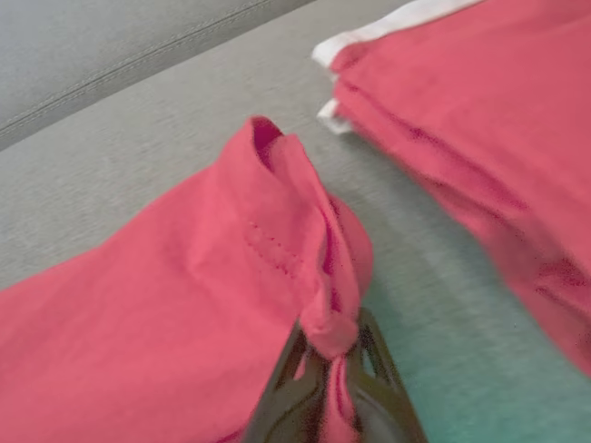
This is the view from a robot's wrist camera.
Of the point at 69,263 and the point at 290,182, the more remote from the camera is the point at 69,263.
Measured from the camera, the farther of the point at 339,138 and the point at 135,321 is the point at 339,138.
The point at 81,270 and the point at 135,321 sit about 35 millimetres from each other.
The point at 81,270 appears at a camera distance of 152 millimetres.
